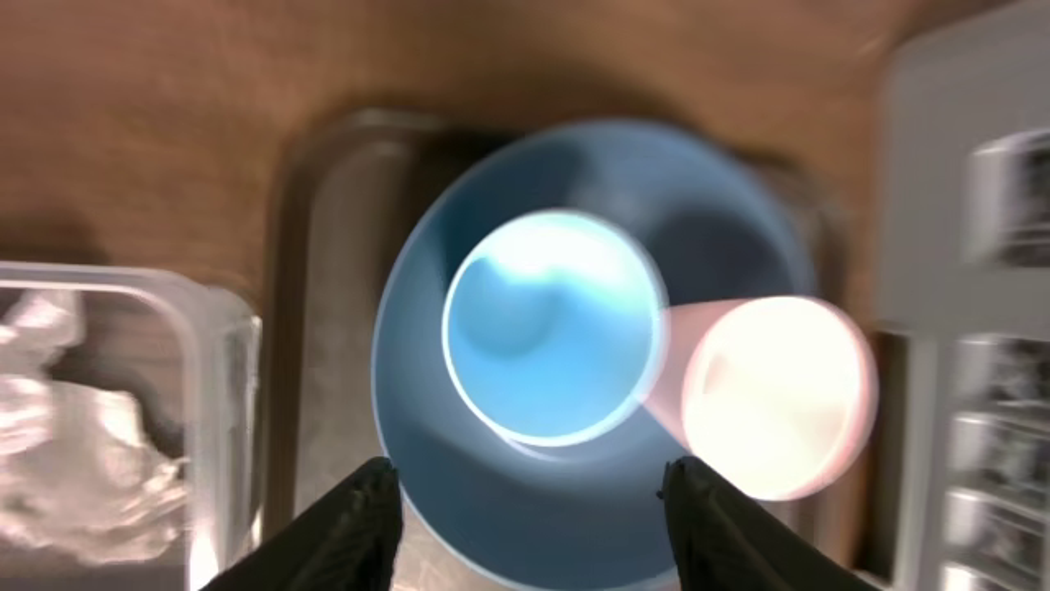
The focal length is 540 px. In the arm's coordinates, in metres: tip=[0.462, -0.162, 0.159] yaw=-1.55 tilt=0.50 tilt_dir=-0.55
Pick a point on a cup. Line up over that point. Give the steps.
Cup: at (763, 396)
Going straight down, the gripper lands at: (432, 358)
Gap right in the picture ≈ 0.111 m
Gap up in the picture ≈ -0.006 m
Picture right, in the arm's axes = (cos(yaw), sin(yaw)) = (cos(-1.55), sin(-1.55)) = (0.021, -1.000)
Picture up, in the arm's axes = (-sin(yaw), cos(yaw)) = (1.000, 0.021)
Move = gap right × picture right + gap up × picture up = 0.111 × (0.021, -1.000) + (-0.006) × (1.000, 0.021) = (-0.004, -0.111) m
Goal = tip + move = (0.462, -0.162) + (-0.004, -0.111) = (0.458, -0.273) m
Length of the move = √((-0.004)² + (-0.111)²) = 0.111 m
Already lined up (within 0.02 m)? 0.111 ≥ 0.02, so no
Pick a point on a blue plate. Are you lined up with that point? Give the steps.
Blue plate: at (545, 514)
Going straight down, the gripper lands at: (432, 358)
Gap right in the picture ≈ 0.054 m
Gap up in the picture ≈ -0.079 m
Picture right, in the arm's axes = (cos(yaw), sin(yaw)) = (cos(-1.55), sin(-1.55)) = (0.021, -1.000)
Picture up, in the arm's axes = (-sin(yaw), cos(yaw)) = (1.000, 0.021)
Move = gap right × picture right + gap up × picture up = 0.054 × (0.021, -1.000) + (-0.079) × (1.000, 0.021) = (-0.078, -0.056) m
Goal = tip + move = (0.462, -0.162) + (-0.078, -0.056) = (0.384, -0.218) m
Length of the move = √((-0.078)² + (-0.056)²) = 0.096 m
Lined up (within 0.02 m)? 0.096 ≥ 0.02, so no
